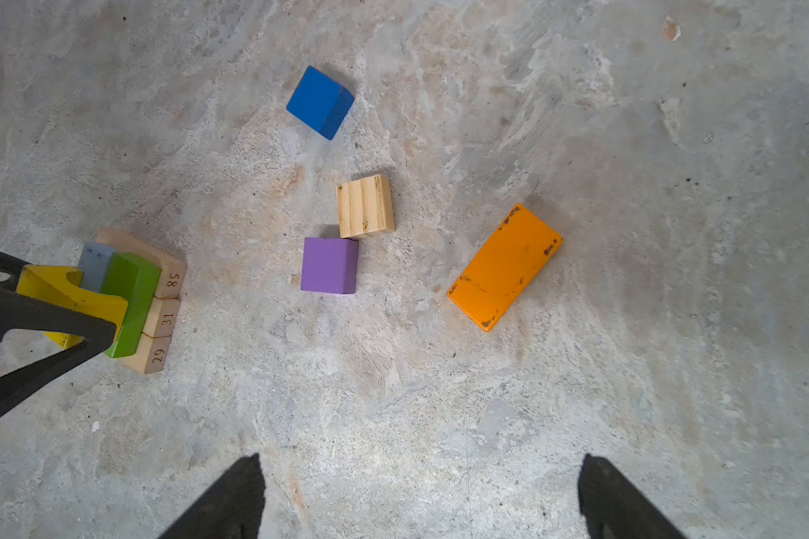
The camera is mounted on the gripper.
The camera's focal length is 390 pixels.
### If a scanner moves across this frame right to left, which of the orange bar or the ribbed tan block located at (365, 205) gets scanned earlier?
the orange bar

### If horizontal pixel positions are counted from the image's left edge, is the orange bar's value smaller or larger than the gripper's?
larger

### Calling sorted(objects, key=lambda o: o.y) on pixel coordinates with y pointing down, which is last, the dark-blue cube located at (319, 101) or the ribbed tan block located at (365, 205)?
the ribbed tan block

